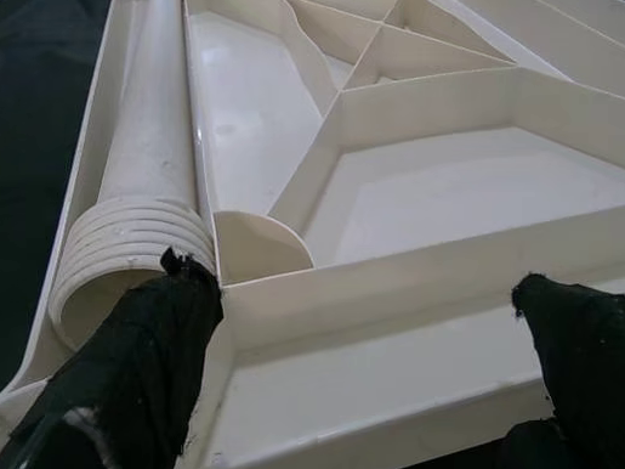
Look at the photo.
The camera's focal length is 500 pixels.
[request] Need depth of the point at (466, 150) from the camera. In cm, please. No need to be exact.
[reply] About 24 cm.
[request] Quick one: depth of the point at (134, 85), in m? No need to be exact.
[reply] 0.26 m or so.
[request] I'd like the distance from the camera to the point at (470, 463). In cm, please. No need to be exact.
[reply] 14 cm from the camera.
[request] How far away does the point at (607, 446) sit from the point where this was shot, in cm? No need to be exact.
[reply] That's 7 cm.
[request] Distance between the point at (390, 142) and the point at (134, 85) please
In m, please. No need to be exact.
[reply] 0.13 m
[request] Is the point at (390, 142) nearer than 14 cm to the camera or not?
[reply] No
